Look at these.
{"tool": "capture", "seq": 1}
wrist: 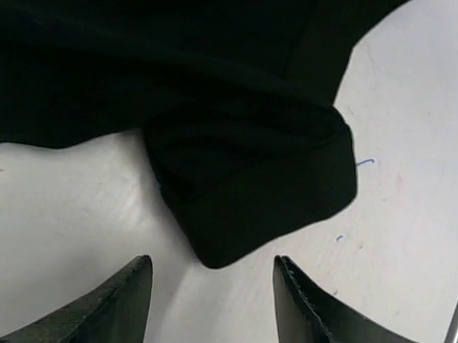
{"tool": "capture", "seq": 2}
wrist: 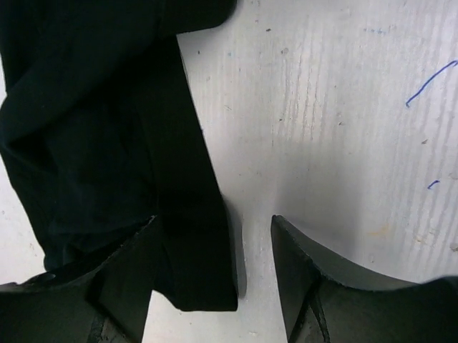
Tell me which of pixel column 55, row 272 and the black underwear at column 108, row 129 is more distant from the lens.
The black underwear at column 108, row 129.
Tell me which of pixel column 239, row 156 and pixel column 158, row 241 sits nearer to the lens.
Pixel column 158, row 241.
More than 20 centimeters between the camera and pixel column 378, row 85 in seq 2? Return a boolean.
False
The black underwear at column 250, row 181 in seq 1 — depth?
About 16.9 centimeters.
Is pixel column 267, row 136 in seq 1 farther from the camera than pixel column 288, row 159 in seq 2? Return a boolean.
True
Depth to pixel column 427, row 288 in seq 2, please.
About 3.9 centimeters.
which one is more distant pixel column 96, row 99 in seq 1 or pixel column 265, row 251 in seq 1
Pixel column 265, row 251 in seq 1.
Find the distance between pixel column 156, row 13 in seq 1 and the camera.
About 17.3 centimeters.
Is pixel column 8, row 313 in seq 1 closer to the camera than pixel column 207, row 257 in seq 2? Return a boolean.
True
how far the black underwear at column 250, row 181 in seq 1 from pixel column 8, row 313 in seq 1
About 10.4 centimeters.
